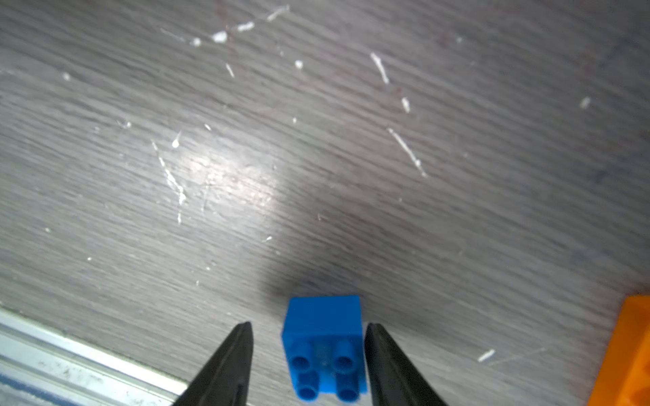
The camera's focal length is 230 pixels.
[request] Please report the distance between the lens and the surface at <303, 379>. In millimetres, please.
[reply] Roughly 83 mm.
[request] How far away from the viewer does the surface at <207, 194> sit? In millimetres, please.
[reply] About 89 mm from the camera.
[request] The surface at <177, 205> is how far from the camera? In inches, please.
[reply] That's 3.7 in.
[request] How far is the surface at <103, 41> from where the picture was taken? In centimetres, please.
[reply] Estimated at 7.5 cm.
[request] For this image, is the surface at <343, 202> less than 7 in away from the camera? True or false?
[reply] true
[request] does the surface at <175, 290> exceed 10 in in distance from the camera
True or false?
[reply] false
